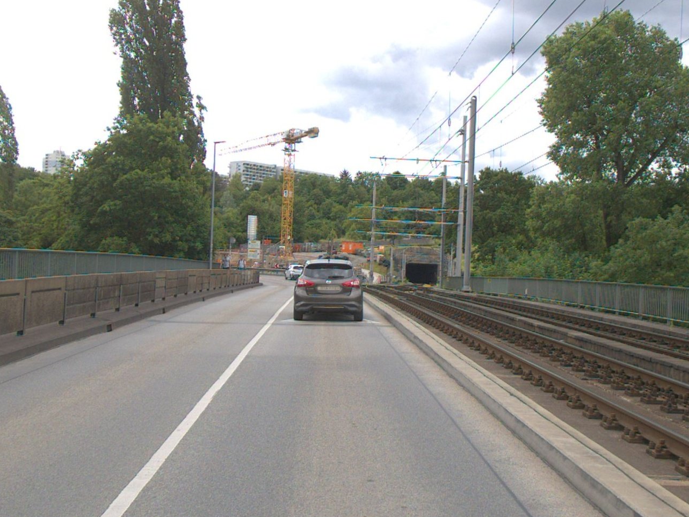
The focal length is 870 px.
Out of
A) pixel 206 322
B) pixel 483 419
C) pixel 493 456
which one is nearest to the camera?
pixel 493 456

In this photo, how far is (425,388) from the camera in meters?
10.3

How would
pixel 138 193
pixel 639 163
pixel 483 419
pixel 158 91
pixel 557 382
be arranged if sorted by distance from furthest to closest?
pixel 639 163 → pixel 158 91 → pixel 138 193 → pixel 557 382 → pixel 483 419

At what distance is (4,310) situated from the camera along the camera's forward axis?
12.4 meters

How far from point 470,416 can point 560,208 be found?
72.3 metres

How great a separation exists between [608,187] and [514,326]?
6100 cm

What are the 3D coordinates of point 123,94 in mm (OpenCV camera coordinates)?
(-17657, -12457, 69229)

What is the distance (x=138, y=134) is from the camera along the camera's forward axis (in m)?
54.5

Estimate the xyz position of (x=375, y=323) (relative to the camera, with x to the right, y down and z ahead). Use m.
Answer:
(0.73, 1.49, 20.79)

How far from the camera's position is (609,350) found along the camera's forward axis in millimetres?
15542

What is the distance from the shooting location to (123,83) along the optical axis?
69.4m

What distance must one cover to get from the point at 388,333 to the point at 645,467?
11.4 meters

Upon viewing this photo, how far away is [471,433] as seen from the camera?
25.2 feet

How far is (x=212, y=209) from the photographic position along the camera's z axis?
180ft

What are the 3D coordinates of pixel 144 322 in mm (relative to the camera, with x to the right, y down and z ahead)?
(-4449, 1359, 19318)

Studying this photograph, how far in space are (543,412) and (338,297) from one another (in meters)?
12.9

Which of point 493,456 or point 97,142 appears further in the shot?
point 97,142

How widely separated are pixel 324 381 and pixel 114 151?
46828 mm

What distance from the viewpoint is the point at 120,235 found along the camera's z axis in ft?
189

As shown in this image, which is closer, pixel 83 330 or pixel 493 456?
pixel 493 456

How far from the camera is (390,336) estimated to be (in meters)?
17.2

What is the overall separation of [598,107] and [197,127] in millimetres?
34999

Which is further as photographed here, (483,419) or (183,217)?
(183,217)
